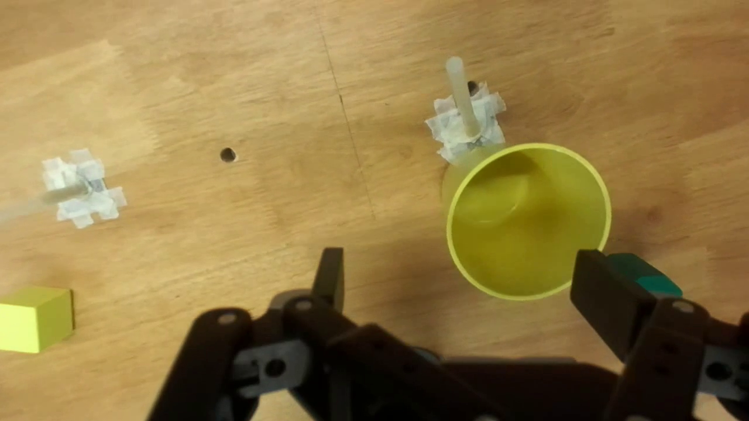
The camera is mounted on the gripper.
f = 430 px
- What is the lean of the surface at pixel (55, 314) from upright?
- roughly 10°
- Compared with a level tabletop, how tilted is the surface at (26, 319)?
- roughly 2°
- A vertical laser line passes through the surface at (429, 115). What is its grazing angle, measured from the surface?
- roughly 90°
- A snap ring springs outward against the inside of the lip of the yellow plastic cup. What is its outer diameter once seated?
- roughly 7.2 cm
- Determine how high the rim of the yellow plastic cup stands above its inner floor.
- roughly 7.9 cm
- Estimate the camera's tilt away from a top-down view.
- roughly 16°
